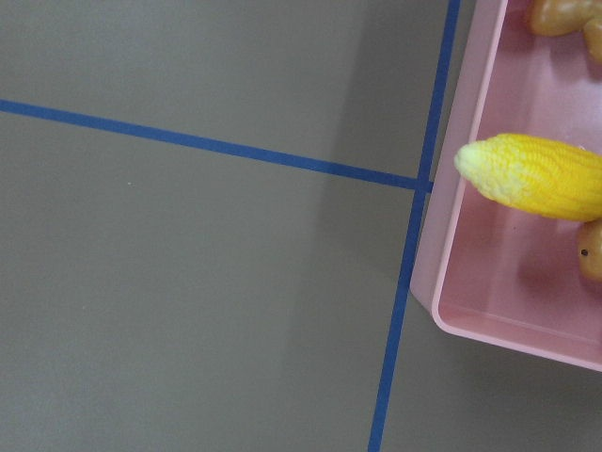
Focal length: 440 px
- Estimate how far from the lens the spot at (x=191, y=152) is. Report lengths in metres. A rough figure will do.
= 0.37
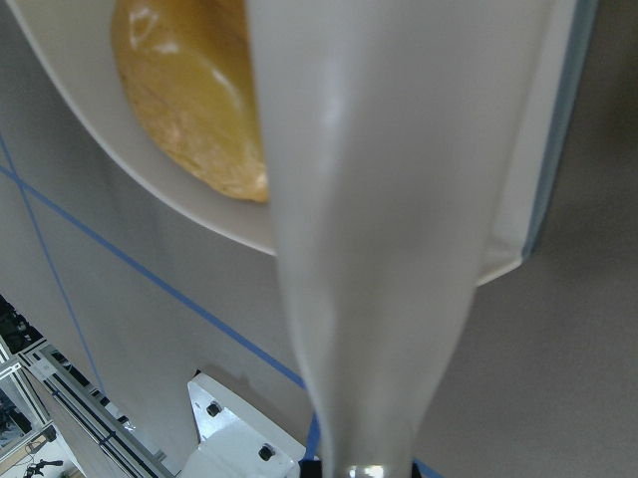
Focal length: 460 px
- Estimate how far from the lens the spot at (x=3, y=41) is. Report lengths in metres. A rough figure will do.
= 0.34
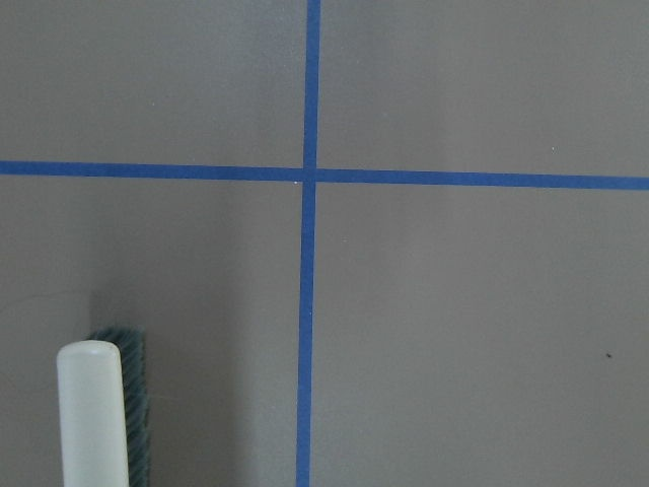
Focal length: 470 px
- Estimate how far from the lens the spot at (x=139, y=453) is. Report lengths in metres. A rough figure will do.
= 0.32
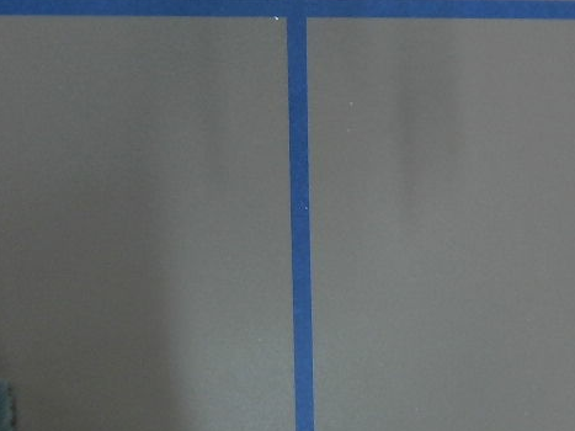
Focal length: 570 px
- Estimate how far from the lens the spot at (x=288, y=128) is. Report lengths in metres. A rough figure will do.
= 0.29
